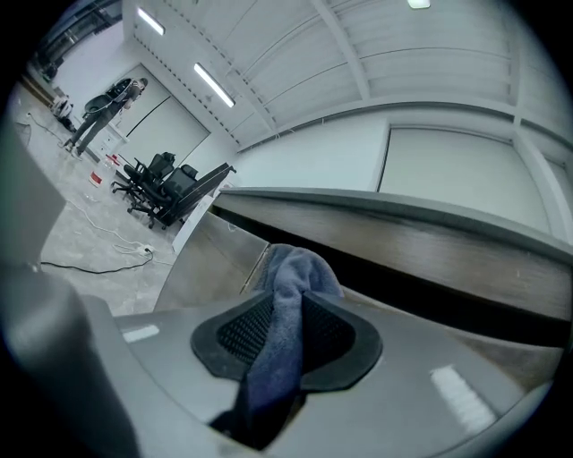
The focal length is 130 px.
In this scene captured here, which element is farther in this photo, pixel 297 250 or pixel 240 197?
pixel 240 197

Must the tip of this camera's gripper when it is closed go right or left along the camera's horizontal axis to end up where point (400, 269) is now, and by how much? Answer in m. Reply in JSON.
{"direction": "right", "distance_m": 0.091}

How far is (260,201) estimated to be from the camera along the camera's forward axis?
247 mm

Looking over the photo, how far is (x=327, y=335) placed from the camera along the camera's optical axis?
0.236ft

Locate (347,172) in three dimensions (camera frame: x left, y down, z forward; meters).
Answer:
(-0.426, -0.422, 0.940)

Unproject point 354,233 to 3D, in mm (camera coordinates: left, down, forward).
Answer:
(-61, 6, 122)

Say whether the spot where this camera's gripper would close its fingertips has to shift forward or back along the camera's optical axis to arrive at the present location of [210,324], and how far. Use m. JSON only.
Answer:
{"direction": "back", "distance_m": 0.055}

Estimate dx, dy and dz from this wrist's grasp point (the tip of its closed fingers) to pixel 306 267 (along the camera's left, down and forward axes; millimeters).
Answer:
(-19, -20, 2)

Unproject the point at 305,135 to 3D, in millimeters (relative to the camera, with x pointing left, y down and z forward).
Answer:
(-198, -1330, 1712)

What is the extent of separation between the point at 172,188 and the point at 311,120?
237.6 centimetres

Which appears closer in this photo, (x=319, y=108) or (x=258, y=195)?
(x=258, y=195)

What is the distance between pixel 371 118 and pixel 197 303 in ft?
6.640

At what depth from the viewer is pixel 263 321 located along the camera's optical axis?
0.087m

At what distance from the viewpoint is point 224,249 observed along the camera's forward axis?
0.774 feet

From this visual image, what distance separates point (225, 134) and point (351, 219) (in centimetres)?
428.0

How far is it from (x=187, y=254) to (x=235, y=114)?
3471 millimetres

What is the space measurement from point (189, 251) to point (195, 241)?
0.118 feet

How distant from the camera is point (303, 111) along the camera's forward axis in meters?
1.778

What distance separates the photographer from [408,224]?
0.097 metres

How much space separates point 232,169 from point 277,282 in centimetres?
286.1

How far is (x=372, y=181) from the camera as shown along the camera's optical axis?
813 millimetres

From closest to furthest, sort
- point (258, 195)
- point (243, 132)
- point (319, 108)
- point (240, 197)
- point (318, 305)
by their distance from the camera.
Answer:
point (318, 305)
point (258, 195)
point (240, 197)
point (319, 108)
point (243, 132)

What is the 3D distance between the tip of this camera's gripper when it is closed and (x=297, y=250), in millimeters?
36

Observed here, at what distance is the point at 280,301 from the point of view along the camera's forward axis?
0.097 metres

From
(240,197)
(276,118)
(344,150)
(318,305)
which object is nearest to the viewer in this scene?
(318,305)

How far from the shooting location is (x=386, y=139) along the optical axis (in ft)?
3.350
